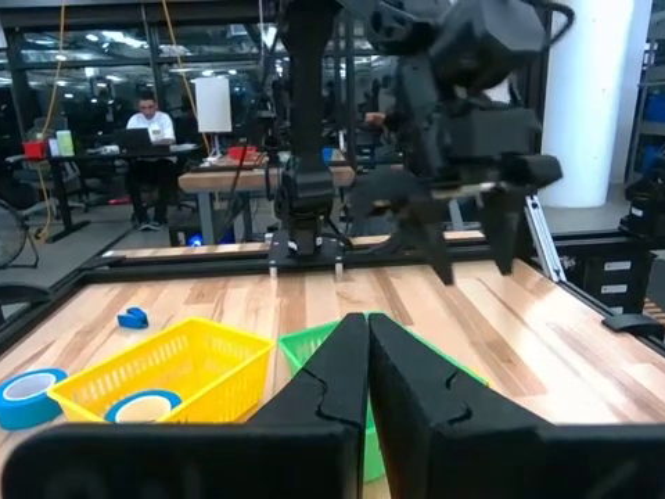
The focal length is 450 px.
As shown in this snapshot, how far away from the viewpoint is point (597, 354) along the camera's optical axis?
46.8 cm

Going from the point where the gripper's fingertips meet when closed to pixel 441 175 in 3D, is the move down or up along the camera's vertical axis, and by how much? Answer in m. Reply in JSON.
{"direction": "up", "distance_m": 0.082}

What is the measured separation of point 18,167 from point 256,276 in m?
3.937

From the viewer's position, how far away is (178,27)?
12.717 ft

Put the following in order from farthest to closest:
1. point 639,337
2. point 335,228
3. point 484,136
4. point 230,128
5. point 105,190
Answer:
1. point 105,190
2. point 230,128
3. point 335,228
4. point 639,337
5. point 484,136

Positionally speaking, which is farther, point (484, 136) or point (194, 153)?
point (194, 153)

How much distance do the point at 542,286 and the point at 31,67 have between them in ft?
15.079

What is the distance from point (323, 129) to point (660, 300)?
8.019 feet

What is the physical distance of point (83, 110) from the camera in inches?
154.78

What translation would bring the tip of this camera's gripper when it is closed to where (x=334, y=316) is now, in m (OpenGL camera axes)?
(-0.007, -0.066, -0.469)

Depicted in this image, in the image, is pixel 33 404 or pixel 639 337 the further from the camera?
pixel 639 337

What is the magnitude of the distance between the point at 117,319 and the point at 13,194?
3873 millimetres

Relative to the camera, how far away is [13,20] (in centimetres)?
369.5

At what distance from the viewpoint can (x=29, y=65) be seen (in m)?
3.811

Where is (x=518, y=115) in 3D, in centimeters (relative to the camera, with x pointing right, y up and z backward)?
(14.2, 10.2, -34.5)

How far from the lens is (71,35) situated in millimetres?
3806

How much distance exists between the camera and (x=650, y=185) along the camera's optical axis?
2.449ft

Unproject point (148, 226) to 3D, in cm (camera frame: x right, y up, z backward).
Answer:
(-151.0, 18.7, -366.3)

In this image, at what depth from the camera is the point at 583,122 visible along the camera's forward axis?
137.45 inches

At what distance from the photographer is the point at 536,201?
0.732 metres

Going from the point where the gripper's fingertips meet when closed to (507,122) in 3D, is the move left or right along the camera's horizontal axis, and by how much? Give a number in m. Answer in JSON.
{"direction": "right", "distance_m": 0.125}

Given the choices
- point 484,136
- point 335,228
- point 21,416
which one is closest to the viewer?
point 484,136

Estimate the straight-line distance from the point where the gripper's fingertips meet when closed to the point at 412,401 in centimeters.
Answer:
4.1

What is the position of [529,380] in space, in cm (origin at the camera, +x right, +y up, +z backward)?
(18.9, -12.6, -42.9)

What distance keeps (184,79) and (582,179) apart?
134.66 inches

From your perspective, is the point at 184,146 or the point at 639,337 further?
the point at 184,146

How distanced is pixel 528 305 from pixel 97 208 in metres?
4.495
